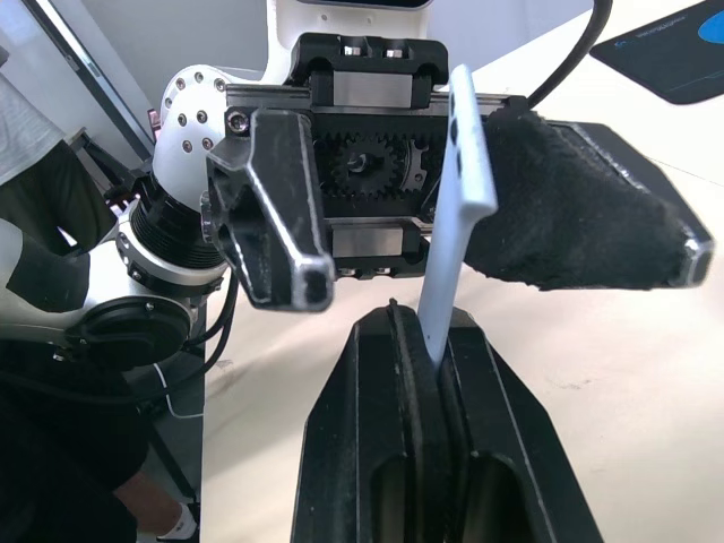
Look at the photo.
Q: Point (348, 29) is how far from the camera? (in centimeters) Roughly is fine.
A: 13 cm.
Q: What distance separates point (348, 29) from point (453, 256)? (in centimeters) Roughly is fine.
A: Best guess: 10 cm.
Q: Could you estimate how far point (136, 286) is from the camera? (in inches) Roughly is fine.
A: 10 in or so.
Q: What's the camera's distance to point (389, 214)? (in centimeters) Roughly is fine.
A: Approximately 13 cm.
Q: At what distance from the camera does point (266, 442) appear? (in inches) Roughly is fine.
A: About 11 in from the camera.
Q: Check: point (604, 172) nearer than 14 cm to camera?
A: Yes.
